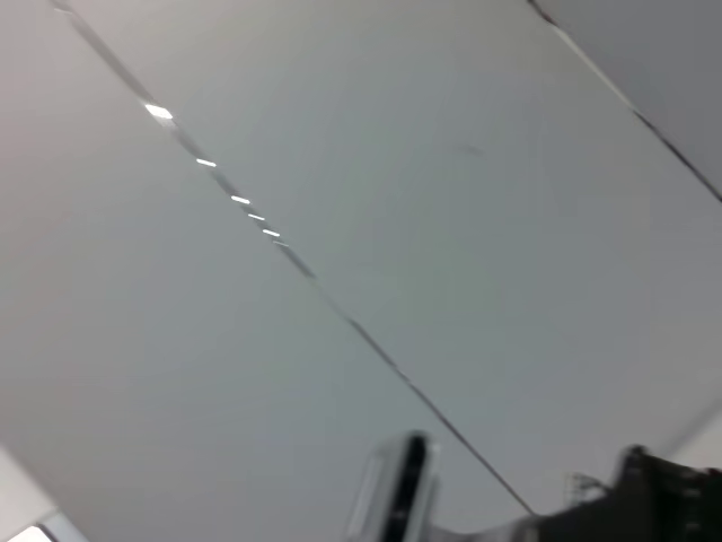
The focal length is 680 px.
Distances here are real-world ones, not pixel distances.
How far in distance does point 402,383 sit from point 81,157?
442 millimetres

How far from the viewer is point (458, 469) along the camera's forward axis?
0.78 meters

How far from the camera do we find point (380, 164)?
2.572 ft

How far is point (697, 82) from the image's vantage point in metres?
0.72

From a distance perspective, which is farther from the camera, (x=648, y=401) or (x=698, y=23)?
(x=648, y=401)

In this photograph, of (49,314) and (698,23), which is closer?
(698,23)

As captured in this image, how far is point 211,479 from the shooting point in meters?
0.78

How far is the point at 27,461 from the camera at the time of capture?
77.1cm

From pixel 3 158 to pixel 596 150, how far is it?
66.7 cm

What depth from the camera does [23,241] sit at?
77.1cm

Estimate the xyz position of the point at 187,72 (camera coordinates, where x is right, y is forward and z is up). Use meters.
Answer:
(-0.205, 0.779, 0.226)

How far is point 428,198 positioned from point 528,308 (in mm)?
171

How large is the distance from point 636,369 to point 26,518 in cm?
70.9

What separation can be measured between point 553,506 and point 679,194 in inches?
15.04

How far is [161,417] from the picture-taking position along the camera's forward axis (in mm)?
776

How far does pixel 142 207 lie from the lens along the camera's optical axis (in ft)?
2.55

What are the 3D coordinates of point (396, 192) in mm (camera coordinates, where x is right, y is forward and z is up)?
(32, 784, 92)

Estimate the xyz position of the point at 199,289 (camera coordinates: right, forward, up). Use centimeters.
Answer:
(-19.3, 77.9, -1.9)

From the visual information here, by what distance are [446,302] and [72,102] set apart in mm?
478

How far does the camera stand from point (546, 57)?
0.78 metres
